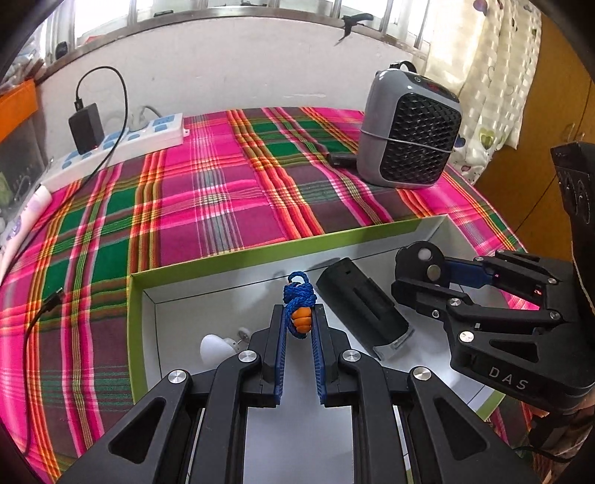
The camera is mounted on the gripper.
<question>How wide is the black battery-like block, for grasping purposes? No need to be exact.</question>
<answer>31 millimeters</answer>
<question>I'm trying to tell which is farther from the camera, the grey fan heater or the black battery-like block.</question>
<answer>the grey fan heater</answer>
